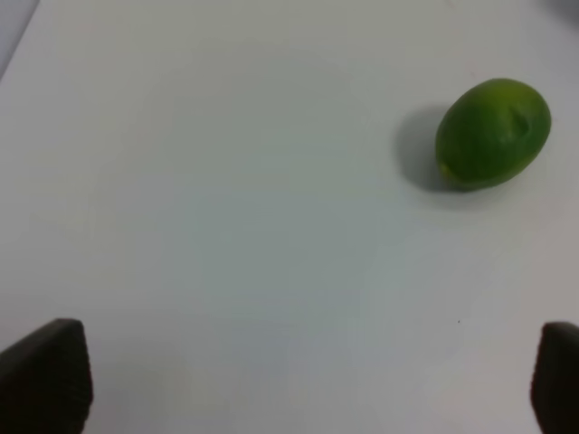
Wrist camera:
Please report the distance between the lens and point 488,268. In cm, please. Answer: 38
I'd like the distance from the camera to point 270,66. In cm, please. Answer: 46
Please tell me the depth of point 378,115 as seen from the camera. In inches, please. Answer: 18
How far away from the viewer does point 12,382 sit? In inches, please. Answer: 4
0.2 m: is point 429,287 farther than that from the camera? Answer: yes
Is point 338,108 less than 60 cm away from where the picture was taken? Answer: yes
